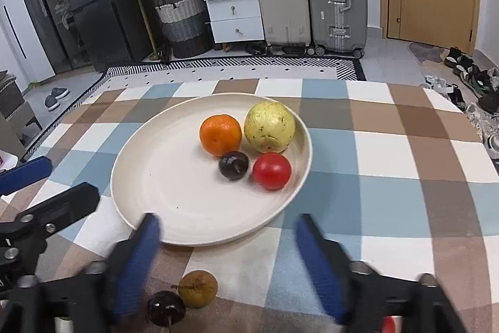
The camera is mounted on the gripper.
[request] which one is more distant the cream plate or the red tomato
[reply] The cream plate.
[request] which one is more distant the yellow-green guava or the longan
[reply] The yellow-green guava.
[request] which one is more distant the cherry or the dark plum
[reply] The dark plum.
[request] Is the red tomato more than 50 mm wide, edge to edge? (yes/no)
[reply] No.
